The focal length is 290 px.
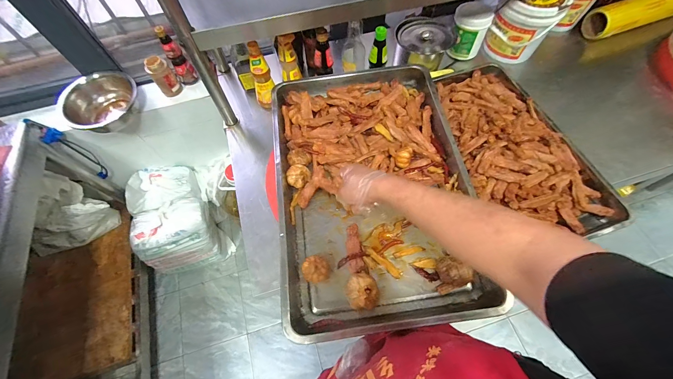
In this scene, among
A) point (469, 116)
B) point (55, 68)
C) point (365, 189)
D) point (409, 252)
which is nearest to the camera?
point (365, 189)

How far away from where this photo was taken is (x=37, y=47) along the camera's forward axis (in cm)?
117.1

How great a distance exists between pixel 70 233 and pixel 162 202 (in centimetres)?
36.2

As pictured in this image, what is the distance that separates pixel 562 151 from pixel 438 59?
44.2 centimetres

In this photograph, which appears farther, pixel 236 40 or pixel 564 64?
pixel 564 64

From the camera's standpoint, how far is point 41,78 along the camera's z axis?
3.994ft

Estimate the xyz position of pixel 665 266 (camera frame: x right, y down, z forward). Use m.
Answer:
(1.820, 0.426, 1.590)

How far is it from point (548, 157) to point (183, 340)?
62.71 inches

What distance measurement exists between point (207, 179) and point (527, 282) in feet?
4.382

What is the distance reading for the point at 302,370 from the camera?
4.185ft

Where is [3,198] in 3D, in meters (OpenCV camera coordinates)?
(-0.921, 0.025, 0.794)

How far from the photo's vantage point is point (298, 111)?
681 mm

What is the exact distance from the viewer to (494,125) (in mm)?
784

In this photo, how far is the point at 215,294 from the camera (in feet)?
4.659

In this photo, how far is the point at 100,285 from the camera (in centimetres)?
124.1

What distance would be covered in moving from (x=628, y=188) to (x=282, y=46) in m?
1.650

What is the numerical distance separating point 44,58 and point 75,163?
49.9cm

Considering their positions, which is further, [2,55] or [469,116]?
[2,55]

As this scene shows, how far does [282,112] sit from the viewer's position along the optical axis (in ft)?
2.288

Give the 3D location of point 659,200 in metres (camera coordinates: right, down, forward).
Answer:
(1.851, 0.061, 1.645)

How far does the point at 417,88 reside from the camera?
2.415 ft

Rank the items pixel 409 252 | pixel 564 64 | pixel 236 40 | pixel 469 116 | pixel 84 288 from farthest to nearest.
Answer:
pixel 84 288 → pixel 564 64 → pixel 236 40 → pixel 469 116 → pixel 409 252

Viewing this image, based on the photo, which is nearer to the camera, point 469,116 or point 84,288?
point 469,116
